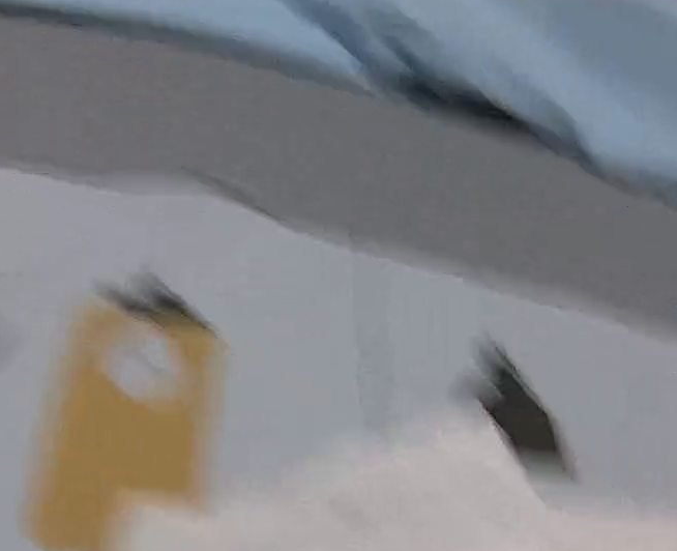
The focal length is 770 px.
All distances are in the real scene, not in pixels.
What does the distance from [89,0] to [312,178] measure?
0.681 ft

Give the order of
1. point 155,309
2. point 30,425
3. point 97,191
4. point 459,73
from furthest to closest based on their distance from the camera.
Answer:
point 459,73 → point 97,191 → point 155,309 → point 30,425

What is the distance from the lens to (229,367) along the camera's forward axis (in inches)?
12.14

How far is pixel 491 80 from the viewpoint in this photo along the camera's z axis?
52.6 centimetres

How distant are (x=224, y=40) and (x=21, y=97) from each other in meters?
0.153

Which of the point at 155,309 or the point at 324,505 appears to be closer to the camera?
the point at 324,505

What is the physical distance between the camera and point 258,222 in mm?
378

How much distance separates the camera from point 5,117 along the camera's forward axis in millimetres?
380

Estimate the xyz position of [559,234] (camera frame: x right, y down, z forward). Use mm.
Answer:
(137, -28, 468)

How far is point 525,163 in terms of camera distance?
1.700ft

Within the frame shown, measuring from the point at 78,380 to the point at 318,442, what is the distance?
96 millimetres

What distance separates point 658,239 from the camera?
0.513 meters

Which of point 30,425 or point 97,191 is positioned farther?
point 97,191

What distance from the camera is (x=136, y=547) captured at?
239 millimetres

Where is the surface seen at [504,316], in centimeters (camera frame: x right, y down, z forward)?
(8.6, 2.0, 39.3)

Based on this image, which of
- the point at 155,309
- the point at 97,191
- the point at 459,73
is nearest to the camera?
the point at 155,309

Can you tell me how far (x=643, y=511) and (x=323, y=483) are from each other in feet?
0.519

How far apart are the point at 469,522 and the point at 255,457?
0.293 ft

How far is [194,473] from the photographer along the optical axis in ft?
0.879

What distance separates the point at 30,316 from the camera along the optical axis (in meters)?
0.293

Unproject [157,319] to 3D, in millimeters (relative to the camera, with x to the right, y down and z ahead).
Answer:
(-75, 17, 314)

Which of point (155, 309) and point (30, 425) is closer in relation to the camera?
point (30, 425)

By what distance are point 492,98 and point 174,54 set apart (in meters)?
0.218
